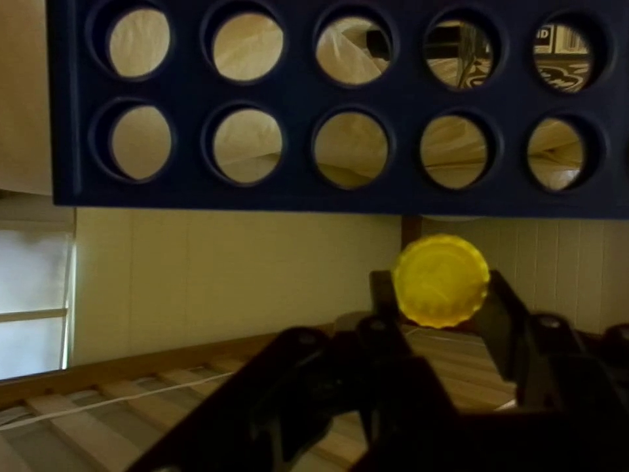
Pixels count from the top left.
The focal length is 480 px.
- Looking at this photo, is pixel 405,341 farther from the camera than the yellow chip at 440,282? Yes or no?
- No.
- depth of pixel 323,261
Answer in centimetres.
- ~177.1 centimetres.
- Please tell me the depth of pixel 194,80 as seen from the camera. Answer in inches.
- ~6.0 inches.
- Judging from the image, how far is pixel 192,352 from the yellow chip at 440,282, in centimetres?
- ~134.1 centimetres.
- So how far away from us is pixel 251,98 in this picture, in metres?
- ~0.151 metres.
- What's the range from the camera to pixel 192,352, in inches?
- ~55.2 inches.
